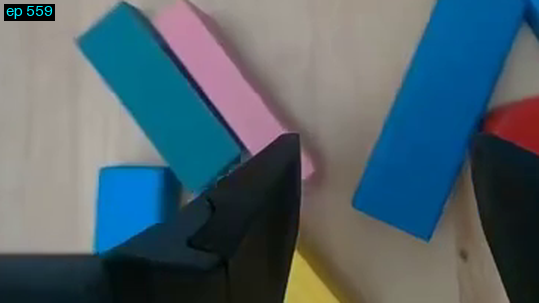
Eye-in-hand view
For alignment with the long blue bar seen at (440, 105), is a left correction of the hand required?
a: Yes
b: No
b
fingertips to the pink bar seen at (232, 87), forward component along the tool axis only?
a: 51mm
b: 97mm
a
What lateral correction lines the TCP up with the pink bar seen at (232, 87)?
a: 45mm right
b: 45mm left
b
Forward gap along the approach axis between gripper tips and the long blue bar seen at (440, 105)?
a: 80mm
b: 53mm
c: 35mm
b
